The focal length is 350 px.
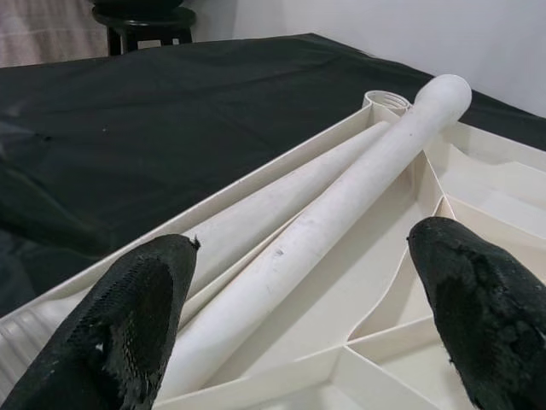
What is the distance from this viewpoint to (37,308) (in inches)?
6.43

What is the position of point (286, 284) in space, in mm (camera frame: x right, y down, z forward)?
(6, 48, 205)

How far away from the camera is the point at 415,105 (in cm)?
33.0

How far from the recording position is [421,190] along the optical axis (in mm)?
319

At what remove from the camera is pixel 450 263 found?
7.9 cm

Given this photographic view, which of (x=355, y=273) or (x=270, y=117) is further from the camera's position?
(x=270, y=117)

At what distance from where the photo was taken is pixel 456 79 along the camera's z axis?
0.353 meters

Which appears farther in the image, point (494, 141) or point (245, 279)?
point (494, 141)

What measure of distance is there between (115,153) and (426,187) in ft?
0.990

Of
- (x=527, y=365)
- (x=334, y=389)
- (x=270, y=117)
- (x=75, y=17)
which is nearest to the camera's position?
(x=527, y=365)

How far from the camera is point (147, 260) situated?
3.05 inches

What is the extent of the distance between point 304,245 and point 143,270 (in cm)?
15.1

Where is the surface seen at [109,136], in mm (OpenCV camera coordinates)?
(-178, -71, 371)

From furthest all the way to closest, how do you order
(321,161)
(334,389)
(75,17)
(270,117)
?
(75,17)
(270,117)
(321,161)
(334,389)

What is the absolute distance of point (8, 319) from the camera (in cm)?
15.7

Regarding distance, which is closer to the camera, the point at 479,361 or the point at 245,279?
the point at 479,361

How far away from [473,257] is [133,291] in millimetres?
69

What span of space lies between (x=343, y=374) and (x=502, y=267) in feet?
0.454

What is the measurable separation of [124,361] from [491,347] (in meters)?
0.070

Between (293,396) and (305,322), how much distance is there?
0.145ft

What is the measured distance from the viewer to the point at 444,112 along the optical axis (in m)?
0.334

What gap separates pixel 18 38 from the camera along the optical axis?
98.0cm

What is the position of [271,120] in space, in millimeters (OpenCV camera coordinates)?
(-5, -104, 439)
